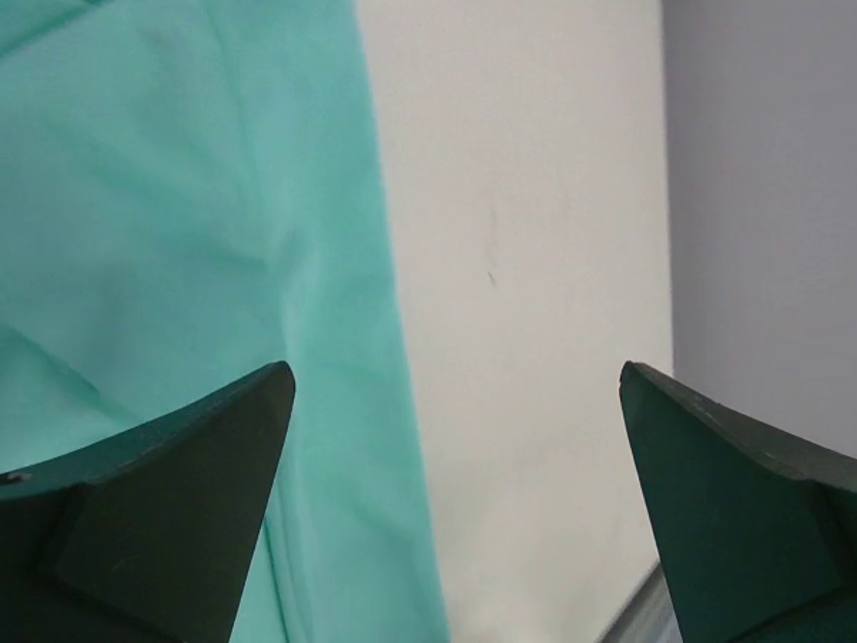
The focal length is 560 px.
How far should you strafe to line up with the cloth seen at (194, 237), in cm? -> left 10
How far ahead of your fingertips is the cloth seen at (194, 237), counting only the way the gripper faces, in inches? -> 4
